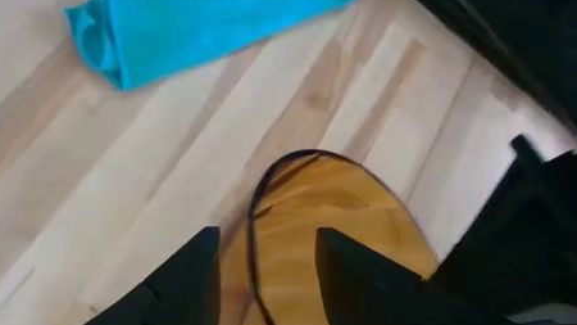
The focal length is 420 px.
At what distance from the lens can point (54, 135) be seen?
281 millimetres

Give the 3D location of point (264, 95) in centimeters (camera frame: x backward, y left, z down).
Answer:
(-36.4, 2.2, -5.8)

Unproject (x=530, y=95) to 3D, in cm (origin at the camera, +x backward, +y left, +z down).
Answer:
(-50.3, -27.0, -7.4)

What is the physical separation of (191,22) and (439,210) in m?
0.281

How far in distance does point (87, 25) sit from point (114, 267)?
6.96 inches

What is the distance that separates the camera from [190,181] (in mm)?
316

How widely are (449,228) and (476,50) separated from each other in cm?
20.8

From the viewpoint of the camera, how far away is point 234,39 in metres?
0.356

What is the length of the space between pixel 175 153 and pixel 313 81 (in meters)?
0.147

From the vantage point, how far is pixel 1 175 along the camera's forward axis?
260 millimetres

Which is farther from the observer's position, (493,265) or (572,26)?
(493,265)

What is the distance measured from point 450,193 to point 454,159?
3.5cm

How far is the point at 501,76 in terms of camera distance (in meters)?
0.495

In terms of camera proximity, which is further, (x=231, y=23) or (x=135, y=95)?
(x=231, y=23)

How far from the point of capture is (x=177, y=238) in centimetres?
30.0

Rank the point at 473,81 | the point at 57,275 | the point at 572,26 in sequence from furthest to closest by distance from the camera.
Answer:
the point at 473,81
the point at 57,275
the point at 572,26

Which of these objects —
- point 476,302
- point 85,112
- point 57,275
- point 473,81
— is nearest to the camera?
point 476,302

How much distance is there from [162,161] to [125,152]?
2.8cm

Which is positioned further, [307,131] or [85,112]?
[307,131]

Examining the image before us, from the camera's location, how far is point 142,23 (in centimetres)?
31.3

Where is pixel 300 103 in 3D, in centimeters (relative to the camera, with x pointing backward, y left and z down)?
(-37.7, -1.0, -5.2)

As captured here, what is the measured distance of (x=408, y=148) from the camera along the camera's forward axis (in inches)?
16.27

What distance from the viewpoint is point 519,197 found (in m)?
0.139
